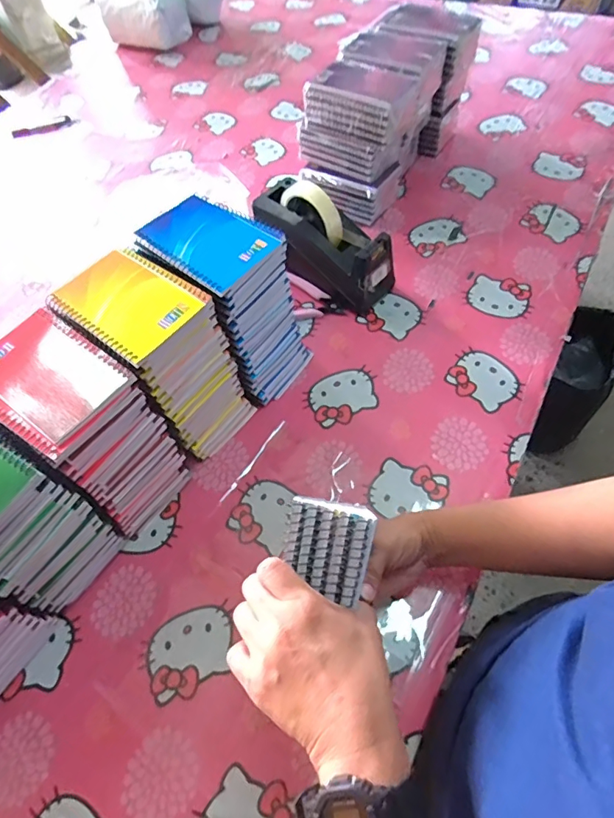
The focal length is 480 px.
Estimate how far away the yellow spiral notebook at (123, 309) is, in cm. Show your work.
Endpoints: (52, 295), (213, 315)
Actual span ≈ 14.6 cm
Apparent span = √((213 - 52)² + (315 - 295)²) = 162 px
Distance from the camera = focal length × actual span / apparent span = 480 × 14.6 / 162 = 43.3 cm
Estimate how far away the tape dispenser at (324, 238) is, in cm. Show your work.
Endpoints: (257, 197), (391, 290)
Actual span ≈ 22.1 cm
Apparent span = √((391 - 257)² + (290 - 197)²) = 163 px
Distance from the camera = focal length × actual span / apparent span = 480 × 22.1 / 163 = 65.1 cm
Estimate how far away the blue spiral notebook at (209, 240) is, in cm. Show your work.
Endpoints: (135, 233), (284, 242)
Actual span ≈ 14.7 cm
Apparent span = √((284 - 135)² + (242 - 233)²) = 149 px
Distance from the camera = focal length × actual span / apparent span = 480 × 14.7 / 149 = 47.4 cm
